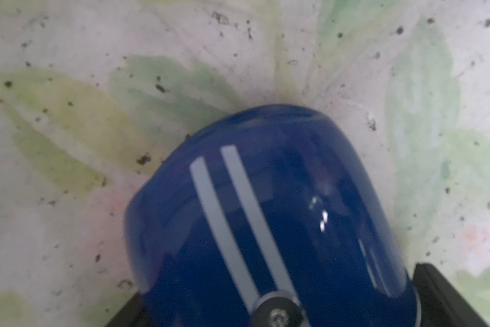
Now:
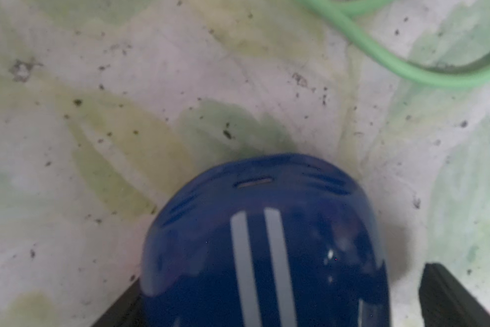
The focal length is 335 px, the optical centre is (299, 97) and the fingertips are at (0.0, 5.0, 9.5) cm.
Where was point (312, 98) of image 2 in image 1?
[236, 34]
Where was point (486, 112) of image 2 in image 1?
[420, 13]
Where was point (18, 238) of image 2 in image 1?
out of view
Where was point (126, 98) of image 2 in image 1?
[53, 70]
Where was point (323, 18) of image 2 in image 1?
out of view
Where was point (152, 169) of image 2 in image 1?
[94, 138]
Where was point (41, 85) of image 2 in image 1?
out of view
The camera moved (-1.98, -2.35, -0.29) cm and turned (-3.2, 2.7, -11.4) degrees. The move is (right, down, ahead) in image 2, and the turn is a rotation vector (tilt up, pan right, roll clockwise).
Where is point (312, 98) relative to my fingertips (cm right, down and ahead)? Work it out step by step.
Match in image 1: (236, 34)
Lens distortion: small
Corrected for the turn = (236, 34) rotated by (3.2, -2.7, 11.4) degrees = (235, 1)
Disparity in y = 1 − 98 = -97 px
Pixels from centre = 1 − 97 = -96 px
Depth = (focal length × move down − pixels from centre × move ahead) ÷ disparity = (335 × (-2.35) − (-96) × (-0.29)) ÷ (-97) = (-787.25 − 27.84) ÷ (-97) = -815.09 ÷ (-97) = 8.4 cm
Right of the camera = (x − centre x) × depth ÷ focal length = (312 − 299) × 8.4 ÷ 335 = 0.3 cm
Down from the camera = (y − centre y) × depth ÷ focal length = (98 − 97) × 8.4 ÷ 335 = 0.0 cm
Offset = (right, down, depth) − fingertips = (0.3, 0.0, 8.4) − (0.0, 5.0, 9.5) = (0.3, -5.0, -1.1) cm
Would the fingertips close on that exact spot? no
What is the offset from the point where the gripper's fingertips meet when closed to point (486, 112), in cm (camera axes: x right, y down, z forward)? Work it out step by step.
Match in image 1: (420, 13)
Lens distortion: small
Corrected for the turn = (420, 13) rotated by (3.2, -2.7, 11.4) degrees = (420, 19)
Disparity in y = 19 − 112 = -93 px
Pixels from centre = 19 − 97 = -78 px
Depth = (focal length × move down − pixels from centre × move ahead) ÷ disparity = (335 × (-2.35) − (-78) × (-0.29)) ÷ (-93) = (-787.25 − 22.62) ÷ (-93) = -809.87 ÷ (-93) = 8.7 cm
Right of the camera = (x − centre x) × depth ÷ focal length = (486 − 299) × 8.7 ÷ 335 = 4.9 cm
Down from the camera = (y − centre y) × depth ÷ focal length = (112 − 97) × 8.7 ÷ 335 = 0.4 cm
Offset = (right, down, depth) − fingertips = (4.9, 0.4, 8.7) − (0.0, 5.0, 9.5) = (4.9, -4.6, -0.8) cm
Would the fingertips close on that exact spot? no
